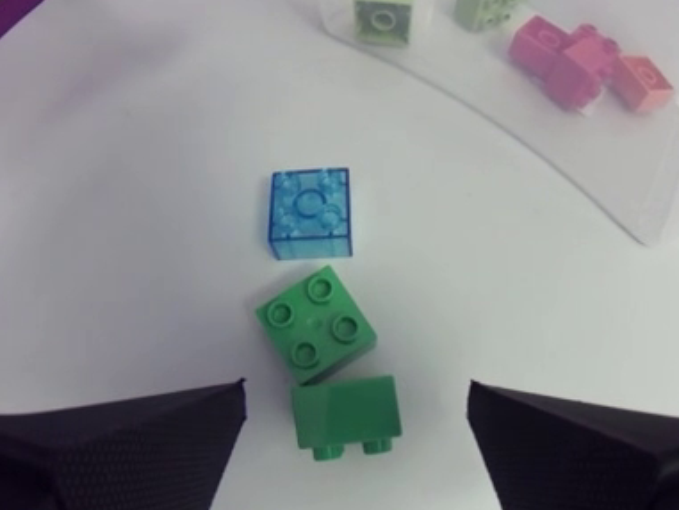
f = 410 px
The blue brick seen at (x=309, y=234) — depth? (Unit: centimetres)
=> 14.9cm
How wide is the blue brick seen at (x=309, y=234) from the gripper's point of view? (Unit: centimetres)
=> 3.1cm
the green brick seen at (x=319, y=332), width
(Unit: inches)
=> 1.2in
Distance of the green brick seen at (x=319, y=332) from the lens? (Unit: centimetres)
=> 13.7cm
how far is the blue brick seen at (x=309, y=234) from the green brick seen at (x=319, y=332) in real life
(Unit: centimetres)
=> 3.7cm
